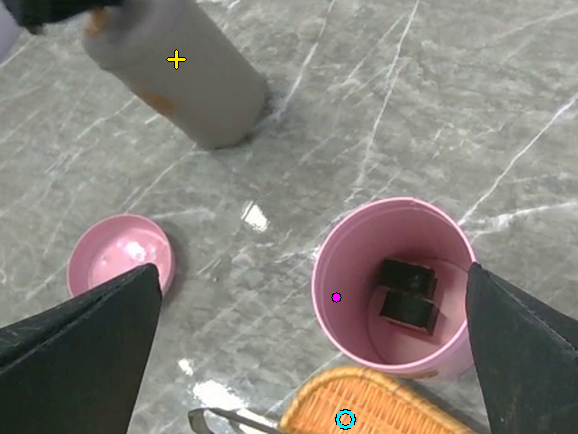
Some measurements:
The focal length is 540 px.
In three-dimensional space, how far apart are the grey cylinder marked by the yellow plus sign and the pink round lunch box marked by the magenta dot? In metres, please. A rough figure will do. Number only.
0.26

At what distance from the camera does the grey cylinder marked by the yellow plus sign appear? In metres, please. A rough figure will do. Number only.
0.47

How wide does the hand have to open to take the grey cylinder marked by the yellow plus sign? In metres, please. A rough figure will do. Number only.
0.10

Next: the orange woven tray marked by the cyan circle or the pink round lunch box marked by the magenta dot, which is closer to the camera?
pink round lunch box

